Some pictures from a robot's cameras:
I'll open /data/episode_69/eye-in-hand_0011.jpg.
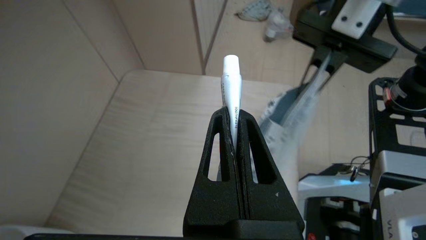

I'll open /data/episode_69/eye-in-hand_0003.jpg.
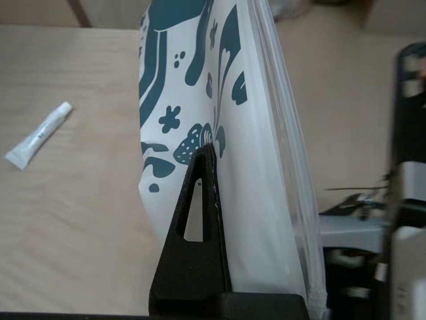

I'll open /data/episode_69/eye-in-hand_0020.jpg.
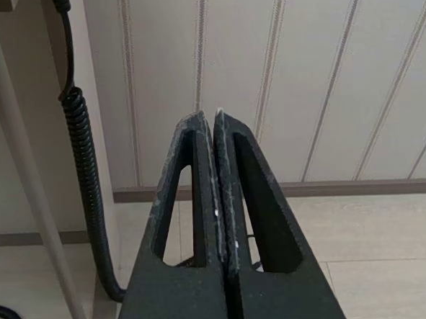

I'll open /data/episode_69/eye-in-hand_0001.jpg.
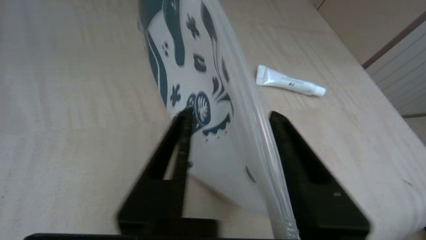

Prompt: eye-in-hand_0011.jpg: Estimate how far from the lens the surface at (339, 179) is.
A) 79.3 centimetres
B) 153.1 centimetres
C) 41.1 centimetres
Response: A) 79.3 centimetres

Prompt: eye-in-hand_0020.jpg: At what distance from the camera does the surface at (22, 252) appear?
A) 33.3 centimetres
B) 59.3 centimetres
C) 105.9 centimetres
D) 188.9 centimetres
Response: C) 105.9 centimetres

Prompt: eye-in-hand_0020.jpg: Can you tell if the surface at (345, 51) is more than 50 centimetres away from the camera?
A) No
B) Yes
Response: B) Yes

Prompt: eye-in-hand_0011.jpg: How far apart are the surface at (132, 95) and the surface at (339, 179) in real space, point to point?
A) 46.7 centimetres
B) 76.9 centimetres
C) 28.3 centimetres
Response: B) 76.9 centimetres

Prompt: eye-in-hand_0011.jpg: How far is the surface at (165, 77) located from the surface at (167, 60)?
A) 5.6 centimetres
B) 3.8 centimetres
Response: B) 3.8 centimetres

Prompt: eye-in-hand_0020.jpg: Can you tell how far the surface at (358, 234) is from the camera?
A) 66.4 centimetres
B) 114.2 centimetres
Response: B) 114.2 centimetres

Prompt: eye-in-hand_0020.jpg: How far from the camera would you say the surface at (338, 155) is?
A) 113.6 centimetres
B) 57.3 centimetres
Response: A) 113.6 centimetres

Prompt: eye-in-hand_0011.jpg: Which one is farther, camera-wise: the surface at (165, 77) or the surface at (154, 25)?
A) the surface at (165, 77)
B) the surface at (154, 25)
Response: A) the surface at (165, 77)

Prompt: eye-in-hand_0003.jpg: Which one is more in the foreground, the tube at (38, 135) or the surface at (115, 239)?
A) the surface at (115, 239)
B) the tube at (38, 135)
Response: A) the surface at (115, 239)

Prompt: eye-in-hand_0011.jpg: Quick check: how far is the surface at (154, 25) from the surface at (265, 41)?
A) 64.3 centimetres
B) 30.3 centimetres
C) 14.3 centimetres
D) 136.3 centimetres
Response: D) 136.3 centimetres

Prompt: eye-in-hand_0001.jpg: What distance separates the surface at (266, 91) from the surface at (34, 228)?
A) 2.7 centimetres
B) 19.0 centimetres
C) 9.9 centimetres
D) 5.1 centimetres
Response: B) 19.0 centimetres

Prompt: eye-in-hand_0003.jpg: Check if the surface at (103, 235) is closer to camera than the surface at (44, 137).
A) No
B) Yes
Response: B) Yes

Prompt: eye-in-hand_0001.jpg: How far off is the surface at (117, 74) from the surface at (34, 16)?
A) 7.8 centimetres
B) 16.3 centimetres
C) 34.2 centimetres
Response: A) 7.8 centimetres

